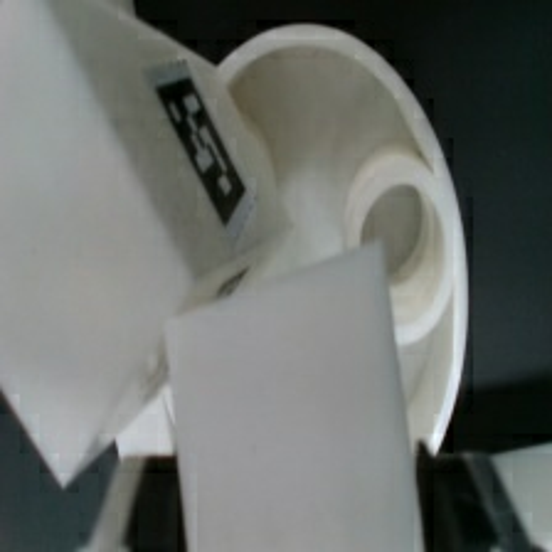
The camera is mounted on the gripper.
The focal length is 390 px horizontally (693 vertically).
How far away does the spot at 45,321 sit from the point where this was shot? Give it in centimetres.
Depth: 6.7 centimetres.
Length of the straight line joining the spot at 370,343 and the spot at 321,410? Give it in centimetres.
I get 1.0 centimetres.
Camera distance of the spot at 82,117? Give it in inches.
Maybe 2.4 inches.
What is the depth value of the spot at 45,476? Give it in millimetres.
189 millimetres, roughly.
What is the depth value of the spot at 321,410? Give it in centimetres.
Around 6.1 centimetres.
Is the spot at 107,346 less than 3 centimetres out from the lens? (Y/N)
N
